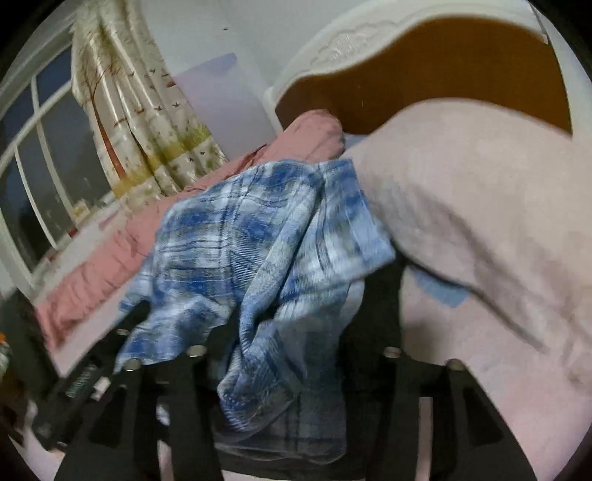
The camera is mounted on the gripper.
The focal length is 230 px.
Prompt: Which is the far one, the pale pillow near (x=481, y=207) or point (x=431, y=237)? Answer in JSON.
Response: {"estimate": "point (x=431, y=237)"}

Prompt: Report the depth value at point (x=145, y=204). (in centimeters) Roughly is fine. Answer in JSON.
Response: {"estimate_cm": 96}

Prompt: whats closer to the camera point (x=479, y=259) or point (x=387, y=205)
Answer in JSON.
Response: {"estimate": "point (x=479, y=259)"}

Prompt: How much more depth does point (x=138, y=222) have than point (x=353, y=60)? (in centimeters) Roughly is fine. Answer in JSON.
Response: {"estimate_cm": 25}

Prompt: How far does the camera sit from point (x=155, y=84)? (in centimeters) Roughly is fine. Answer in JSON.
Response: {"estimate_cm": 77}

